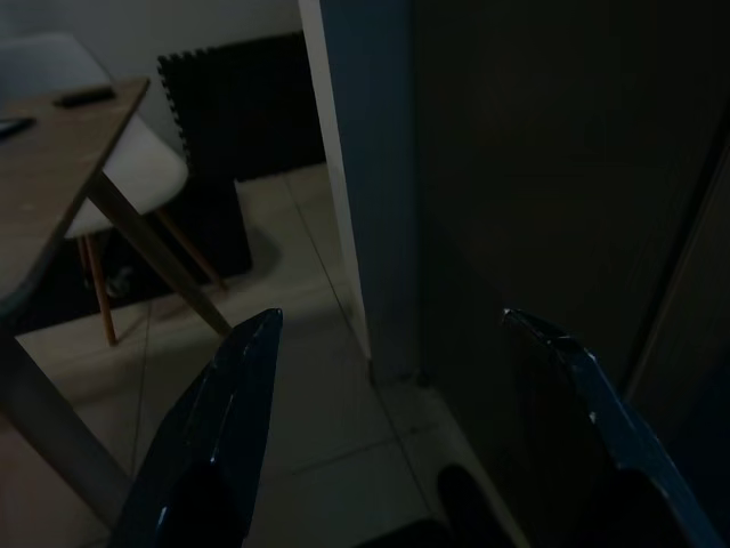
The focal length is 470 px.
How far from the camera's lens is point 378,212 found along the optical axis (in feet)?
2.716

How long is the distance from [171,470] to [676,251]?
37.6cm

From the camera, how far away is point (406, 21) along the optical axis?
651 mm

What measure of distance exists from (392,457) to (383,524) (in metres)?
0.131

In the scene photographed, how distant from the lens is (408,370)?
1.082m

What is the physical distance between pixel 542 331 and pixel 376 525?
2.860 feet

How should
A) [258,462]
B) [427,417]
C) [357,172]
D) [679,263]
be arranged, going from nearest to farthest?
[258,462], [679,263], [357,172], [427,417]

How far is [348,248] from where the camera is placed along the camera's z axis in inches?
36.35

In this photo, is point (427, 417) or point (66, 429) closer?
point (66, 429)

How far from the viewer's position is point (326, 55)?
0.660 meters

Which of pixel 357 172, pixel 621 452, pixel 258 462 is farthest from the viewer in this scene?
pixel 357 172

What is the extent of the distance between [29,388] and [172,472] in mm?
499

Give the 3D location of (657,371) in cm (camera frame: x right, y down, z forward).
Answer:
(24.5, 8.5, 39.1)

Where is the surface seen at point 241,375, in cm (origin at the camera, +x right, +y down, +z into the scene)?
(-2.3, 1.8, 8.2)

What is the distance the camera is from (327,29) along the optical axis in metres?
0.635

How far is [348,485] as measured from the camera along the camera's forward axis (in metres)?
0.901

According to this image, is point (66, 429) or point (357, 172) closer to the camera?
point (66, 429)

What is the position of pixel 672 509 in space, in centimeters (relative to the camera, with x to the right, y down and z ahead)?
(4.0, 3.1, 6.0)

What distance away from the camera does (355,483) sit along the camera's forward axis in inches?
35.57

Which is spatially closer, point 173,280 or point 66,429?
point 66,429

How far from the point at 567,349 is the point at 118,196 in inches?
34.50

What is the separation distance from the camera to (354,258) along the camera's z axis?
0.899 metres

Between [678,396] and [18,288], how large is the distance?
50.5 cm
